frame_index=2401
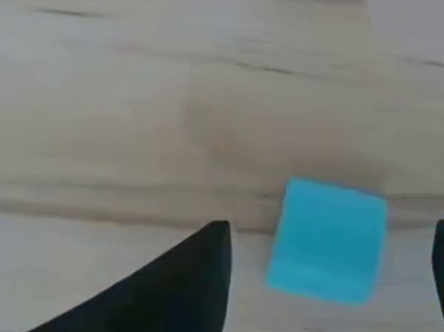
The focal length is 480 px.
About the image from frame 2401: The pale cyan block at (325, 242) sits 14.2 cm from the camera.
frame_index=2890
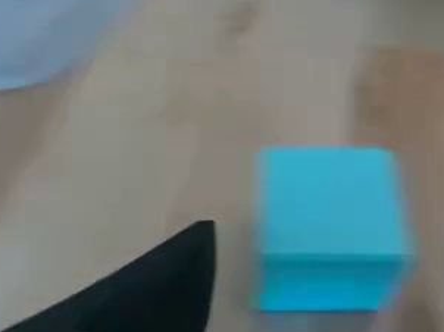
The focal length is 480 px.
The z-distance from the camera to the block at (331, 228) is 9.5 cm.
